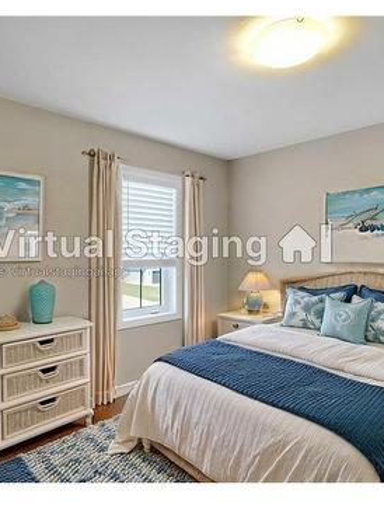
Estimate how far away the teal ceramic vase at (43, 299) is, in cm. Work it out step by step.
Edge pixels: (42, 279), (42, 324)
True span: about 33.2 cm
Span in pixels = 324 - 279 = 45 px
Focal length: about 330 px
Distance = focal length * true span / span in pixels = 330 * 33.2 / 45 = 243.5 cm
